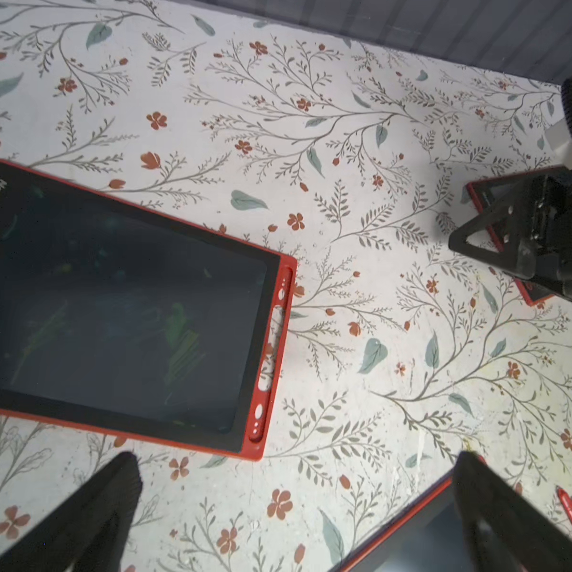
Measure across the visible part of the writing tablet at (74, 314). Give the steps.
Real size ~ 14.4 cm
Opposite edges: (54, 422), (97, 192)
Size in pixels = sqrt((97 - 54)**2 + (422 - 192)**2) = 234 px
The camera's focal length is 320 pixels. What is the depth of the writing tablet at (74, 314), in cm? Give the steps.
Depth = focal length * real size / size in pixels = 320 * 14.4 / 234 = 19.7 cm
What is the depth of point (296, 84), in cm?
33.5
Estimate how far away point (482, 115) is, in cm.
42.6
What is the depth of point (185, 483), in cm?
19.5
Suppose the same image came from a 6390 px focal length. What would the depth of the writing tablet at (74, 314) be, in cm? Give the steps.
Depth = focal length * real size / size in pixels = 6390 * 14.4 / 234 = 393.2 cm
